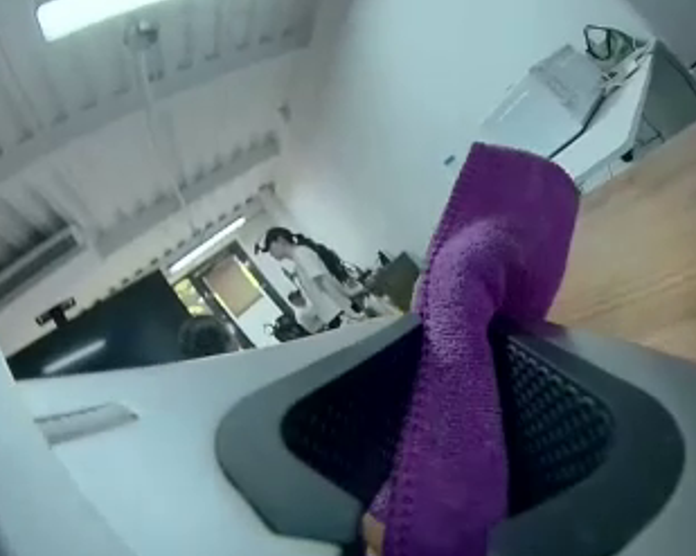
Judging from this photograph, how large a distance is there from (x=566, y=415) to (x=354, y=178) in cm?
354.5

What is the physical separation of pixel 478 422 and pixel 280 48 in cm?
330.2

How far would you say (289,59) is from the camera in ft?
9.40

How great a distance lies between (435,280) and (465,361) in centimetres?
2.6

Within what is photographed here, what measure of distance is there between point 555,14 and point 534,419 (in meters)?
1.89

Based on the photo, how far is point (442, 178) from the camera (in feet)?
8.31

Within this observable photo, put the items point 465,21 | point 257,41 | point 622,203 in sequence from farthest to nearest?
1. point 257,41
2. point 465,21
3. point 622,203

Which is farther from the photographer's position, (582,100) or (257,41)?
(257,41)

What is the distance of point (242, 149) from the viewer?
13.347 ft

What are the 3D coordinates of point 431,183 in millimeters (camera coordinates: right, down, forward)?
(660, -753, 2662)

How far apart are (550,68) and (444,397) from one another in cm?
112.6

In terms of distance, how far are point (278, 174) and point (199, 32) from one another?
8.915 feet

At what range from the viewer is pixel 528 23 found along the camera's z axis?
1.24 meters

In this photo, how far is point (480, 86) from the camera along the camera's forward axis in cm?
173.6

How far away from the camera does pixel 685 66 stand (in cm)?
51.8

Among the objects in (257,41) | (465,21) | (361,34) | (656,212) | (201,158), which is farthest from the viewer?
(201,158)

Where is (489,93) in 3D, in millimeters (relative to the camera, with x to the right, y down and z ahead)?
(830, -1098, 1720)

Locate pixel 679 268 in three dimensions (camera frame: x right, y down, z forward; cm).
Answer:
(28.0, 1.7, 21.4)

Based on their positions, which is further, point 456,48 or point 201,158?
point 201,158

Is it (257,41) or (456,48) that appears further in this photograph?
(257,41)

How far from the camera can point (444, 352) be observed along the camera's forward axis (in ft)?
0.34

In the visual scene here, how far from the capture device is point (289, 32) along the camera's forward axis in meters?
2.62

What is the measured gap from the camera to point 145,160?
10.262ft
